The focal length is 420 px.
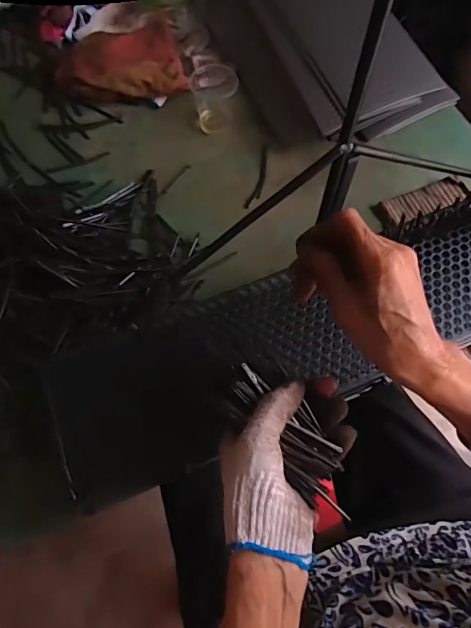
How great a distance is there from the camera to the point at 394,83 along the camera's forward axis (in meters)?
0.615

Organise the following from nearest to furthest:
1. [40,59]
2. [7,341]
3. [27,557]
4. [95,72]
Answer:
[7,341], [95,72], [40,59], [27,557]

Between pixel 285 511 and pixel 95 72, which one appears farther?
pixel 95 72

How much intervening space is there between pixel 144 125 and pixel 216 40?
21.4 centimetres

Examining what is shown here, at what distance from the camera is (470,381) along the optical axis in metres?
0.299

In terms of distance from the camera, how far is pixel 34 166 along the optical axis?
61.4cm

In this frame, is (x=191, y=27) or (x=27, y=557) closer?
(x=191, y=27)

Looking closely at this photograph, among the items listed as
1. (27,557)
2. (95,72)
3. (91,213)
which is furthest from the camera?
(27,557)

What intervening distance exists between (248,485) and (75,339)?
28.8 cm

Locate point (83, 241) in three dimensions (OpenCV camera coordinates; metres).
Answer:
(-0.192, -0.091, 0.537)

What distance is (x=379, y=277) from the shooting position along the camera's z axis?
28.0 cm

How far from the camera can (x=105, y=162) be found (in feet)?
2.026

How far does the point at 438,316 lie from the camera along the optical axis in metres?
0.430

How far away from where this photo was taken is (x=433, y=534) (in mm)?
444

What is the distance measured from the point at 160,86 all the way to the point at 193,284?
32.3 centimetres

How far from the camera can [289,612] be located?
10.76 inches

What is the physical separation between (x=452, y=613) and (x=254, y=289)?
1.061 feet

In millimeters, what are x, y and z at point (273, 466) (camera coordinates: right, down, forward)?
(26, 106, 294)

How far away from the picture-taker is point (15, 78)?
674mm

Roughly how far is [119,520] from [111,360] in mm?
603

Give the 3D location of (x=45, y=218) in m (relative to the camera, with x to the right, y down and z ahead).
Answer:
(-0.240, -0.121, 0.536)

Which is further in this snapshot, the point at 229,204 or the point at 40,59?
the point at 40,59

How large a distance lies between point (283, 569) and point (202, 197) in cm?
46.7
